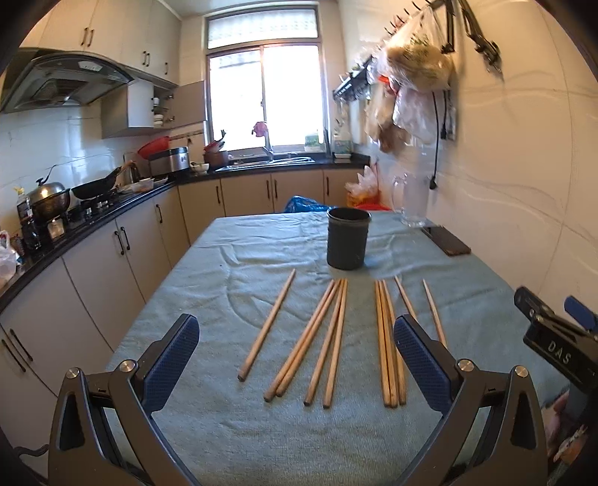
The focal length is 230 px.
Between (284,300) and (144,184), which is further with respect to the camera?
(144,184)

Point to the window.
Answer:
[264,95]

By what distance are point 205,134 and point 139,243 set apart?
132.0 centimetres

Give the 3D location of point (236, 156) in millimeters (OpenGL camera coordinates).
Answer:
(-590, 890, -2034)

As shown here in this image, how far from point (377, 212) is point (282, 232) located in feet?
1.122

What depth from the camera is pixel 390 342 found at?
258 millimetres

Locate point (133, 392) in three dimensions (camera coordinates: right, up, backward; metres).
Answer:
(-0.052, -0.046, -0.048)

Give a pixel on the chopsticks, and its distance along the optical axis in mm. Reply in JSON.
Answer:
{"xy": [329, 337], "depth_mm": 275}

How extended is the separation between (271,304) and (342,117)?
1885mm

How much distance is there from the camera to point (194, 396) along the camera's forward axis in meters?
0.195

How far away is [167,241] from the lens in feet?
4.562

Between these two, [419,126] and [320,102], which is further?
[320,102]

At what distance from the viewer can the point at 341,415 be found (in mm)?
178

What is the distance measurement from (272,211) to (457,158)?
50.35 inches

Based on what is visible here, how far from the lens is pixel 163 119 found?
168.6 centimetres

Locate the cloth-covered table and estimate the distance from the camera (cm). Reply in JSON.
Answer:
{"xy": [224, 430], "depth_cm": 16.0}

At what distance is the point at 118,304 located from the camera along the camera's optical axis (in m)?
0.842

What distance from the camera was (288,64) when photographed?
167.7cm

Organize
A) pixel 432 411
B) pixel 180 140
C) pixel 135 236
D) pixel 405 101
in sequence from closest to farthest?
1. pixel 432 411
2. pixel 405 101
3. pixel 135 236
4. pixel 180 140

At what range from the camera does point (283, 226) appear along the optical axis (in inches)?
25.38
